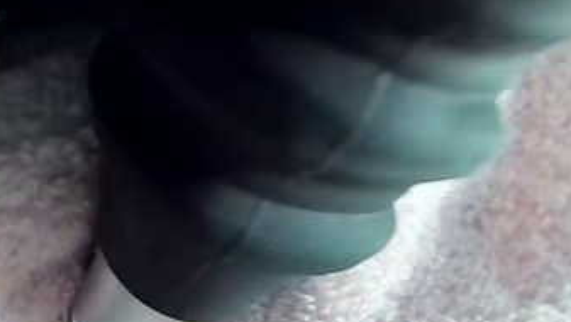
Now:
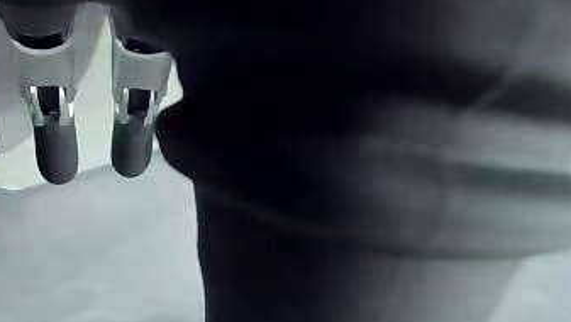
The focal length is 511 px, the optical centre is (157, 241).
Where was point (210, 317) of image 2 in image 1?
on the gripper
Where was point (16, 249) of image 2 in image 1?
out of view
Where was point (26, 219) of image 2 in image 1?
out of view
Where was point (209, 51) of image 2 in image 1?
on the gripper
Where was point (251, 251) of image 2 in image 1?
on the gripper
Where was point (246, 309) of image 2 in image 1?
on the gripper
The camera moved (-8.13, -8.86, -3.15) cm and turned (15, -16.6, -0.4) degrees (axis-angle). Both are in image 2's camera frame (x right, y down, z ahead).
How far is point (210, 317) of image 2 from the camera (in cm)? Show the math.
Match in image 1: it moves with the camera, so can't triangulate
Depth ≈ 7.2 cm
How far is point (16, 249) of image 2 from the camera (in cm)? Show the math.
Match in image 1: out of view, so can't triangulate
Depth ≈ 23.0 cm
